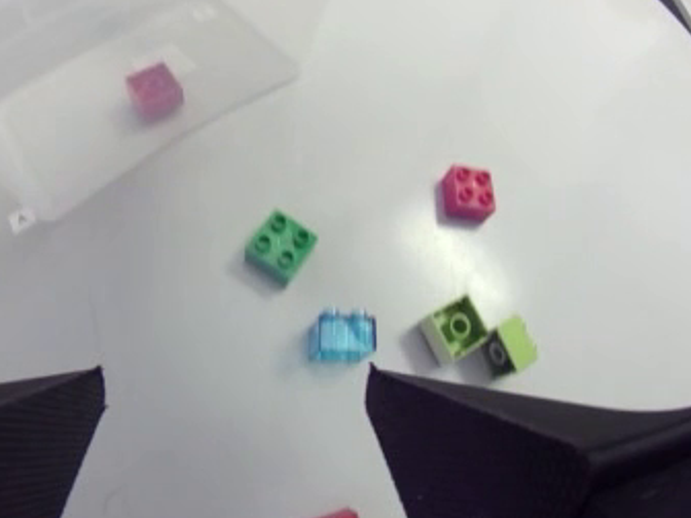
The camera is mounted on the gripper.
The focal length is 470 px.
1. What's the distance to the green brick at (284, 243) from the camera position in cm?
26.9 centimeters
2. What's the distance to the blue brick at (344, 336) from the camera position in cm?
24.6 centimeters
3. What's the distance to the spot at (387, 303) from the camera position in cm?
29.1 centimeters
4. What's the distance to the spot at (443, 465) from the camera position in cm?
7.7 centimeters
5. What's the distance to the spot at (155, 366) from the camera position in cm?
24.5 centimeters
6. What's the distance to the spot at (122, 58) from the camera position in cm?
18.9 centimeters
